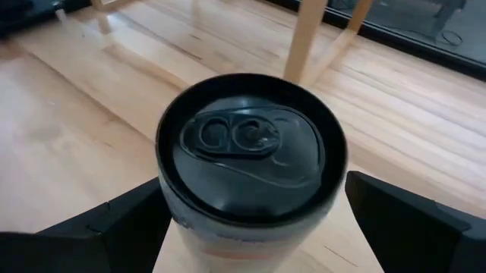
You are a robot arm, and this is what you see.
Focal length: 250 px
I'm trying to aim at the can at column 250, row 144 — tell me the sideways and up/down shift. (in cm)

0.7 to the left; 2.2 up

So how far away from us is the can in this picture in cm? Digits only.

8.9

